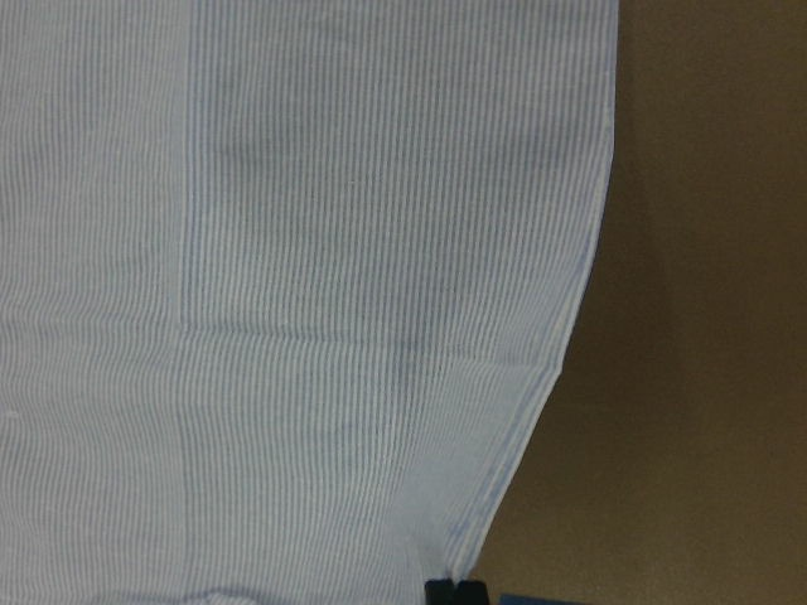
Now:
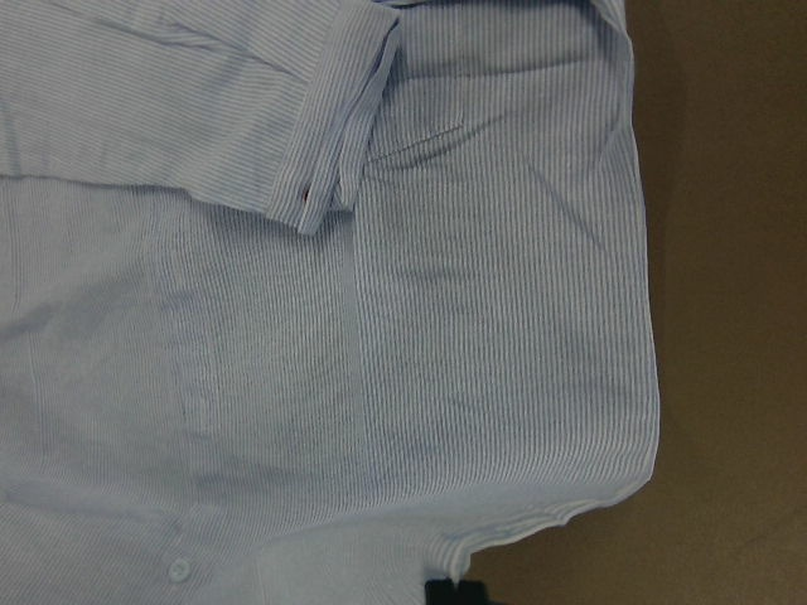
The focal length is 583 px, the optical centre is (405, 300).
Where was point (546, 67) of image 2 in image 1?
out of view
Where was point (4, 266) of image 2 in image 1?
out of view
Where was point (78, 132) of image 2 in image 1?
out of view
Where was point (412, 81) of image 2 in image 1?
out of view
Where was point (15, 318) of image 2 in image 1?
out of view
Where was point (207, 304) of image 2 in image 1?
out of view
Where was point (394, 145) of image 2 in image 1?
out of view
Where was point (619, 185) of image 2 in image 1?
out of view
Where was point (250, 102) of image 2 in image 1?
out of view
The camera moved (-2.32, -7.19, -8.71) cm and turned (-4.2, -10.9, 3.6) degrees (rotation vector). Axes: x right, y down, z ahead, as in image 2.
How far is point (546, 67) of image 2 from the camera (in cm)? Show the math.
Match in image 1: out of view, so can't triangulate
Depth ~ 27.4 cm
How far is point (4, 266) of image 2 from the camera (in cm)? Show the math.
Match in image 1: out of view, so can't triangulate
Depth ~ 40.3 cm
